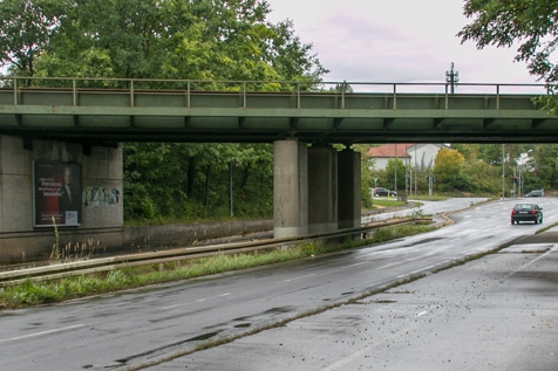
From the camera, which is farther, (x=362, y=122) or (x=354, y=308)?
(x=362, y=122)

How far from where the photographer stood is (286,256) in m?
30.7

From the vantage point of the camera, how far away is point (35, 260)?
1262 inches

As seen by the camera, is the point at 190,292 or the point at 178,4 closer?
the point at 190,292

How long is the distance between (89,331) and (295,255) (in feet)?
61.4

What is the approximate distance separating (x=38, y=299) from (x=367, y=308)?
314 inches

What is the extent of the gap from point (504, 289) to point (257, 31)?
36.4 meters

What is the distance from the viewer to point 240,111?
32729mm

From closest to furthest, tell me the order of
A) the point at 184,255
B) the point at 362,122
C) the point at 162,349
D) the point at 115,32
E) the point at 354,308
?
the point at 162,349, the point at 354,308, the point at 184,255, the point at 362,122, the point at 115,32

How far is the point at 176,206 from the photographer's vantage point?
166 ft

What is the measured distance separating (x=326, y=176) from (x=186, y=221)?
34.4 ft

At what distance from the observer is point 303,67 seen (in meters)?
72.6

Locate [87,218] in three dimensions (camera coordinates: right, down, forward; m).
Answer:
(-9.42, 1.62, 38.13)

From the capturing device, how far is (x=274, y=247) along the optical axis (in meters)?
32.1

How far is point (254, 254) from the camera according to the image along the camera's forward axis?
30110 mm

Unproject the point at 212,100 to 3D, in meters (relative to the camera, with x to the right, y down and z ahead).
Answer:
(-2.80, -3.56, 33.06)

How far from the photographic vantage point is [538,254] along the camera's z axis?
31.0 metres

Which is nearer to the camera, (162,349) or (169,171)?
(162,349)

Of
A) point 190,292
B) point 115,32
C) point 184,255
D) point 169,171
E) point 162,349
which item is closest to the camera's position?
point 162,349

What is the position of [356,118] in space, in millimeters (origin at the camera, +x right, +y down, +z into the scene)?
(3343, -2853, 34213)

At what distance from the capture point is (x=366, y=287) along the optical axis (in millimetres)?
19920

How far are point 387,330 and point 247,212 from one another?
44.8 m

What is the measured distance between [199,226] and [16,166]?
1561 centimetres
